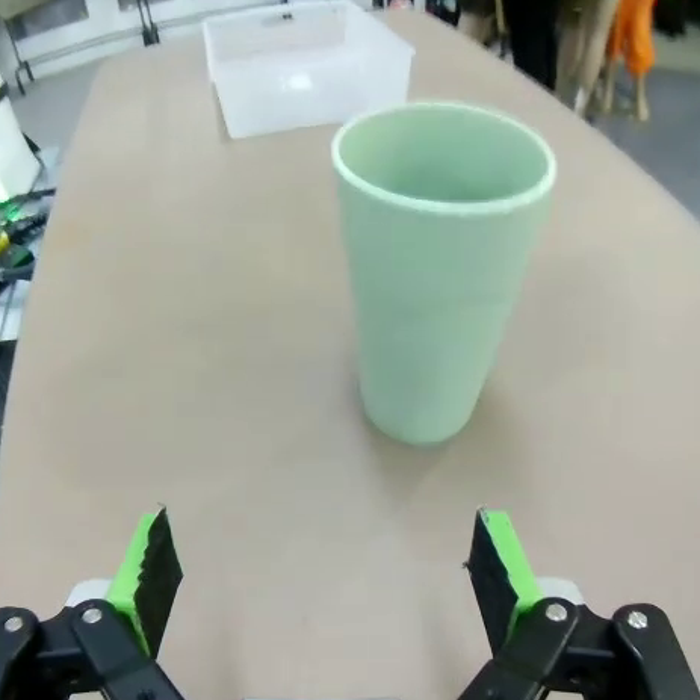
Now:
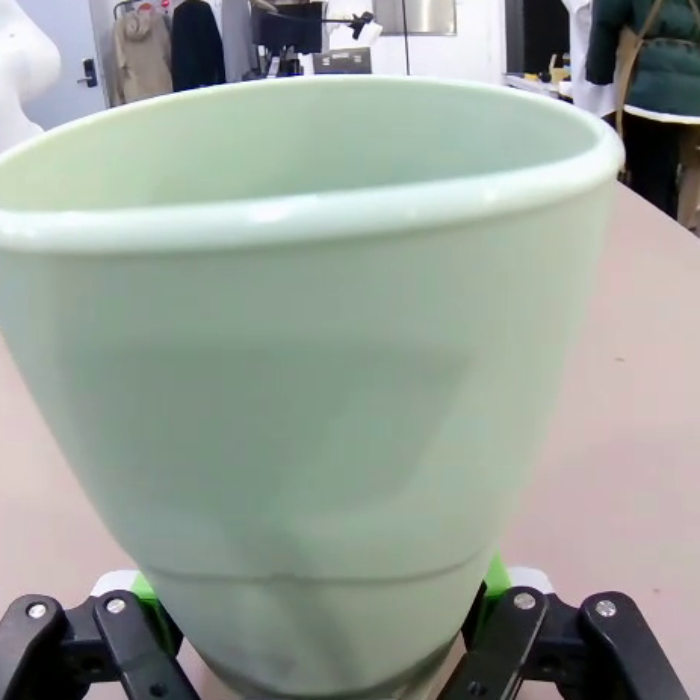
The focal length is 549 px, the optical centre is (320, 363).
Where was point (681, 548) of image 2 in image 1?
[571, 304]
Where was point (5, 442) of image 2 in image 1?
[113, 308]
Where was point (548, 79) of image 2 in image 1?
out of view
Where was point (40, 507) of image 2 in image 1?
[172, 339]
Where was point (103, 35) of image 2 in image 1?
out of view
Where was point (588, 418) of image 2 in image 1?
hidden
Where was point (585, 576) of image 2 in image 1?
[519, 319]
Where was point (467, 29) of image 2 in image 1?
out of view
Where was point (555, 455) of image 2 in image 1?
hidden
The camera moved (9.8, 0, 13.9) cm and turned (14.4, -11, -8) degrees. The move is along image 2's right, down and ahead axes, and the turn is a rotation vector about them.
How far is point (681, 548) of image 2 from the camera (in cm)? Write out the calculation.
Match in image 1: (571, 304)
Lens distortion: too large to triangulate
Depth ≈ 17.4 cm
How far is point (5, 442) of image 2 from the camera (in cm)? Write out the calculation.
Match in image 1: (113, 308)
Lens distortion: too large to triangulate
Depth ≈ 26.6 cm
